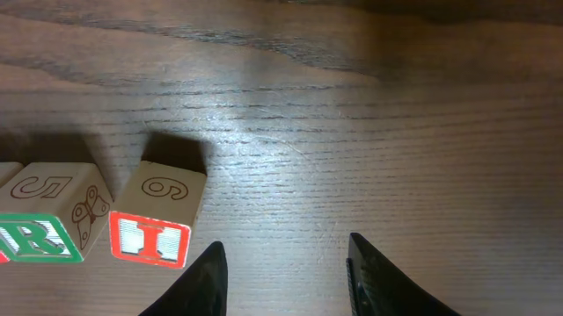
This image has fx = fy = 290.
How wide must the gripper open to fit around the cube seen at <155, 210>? About 3.0 centimeters.
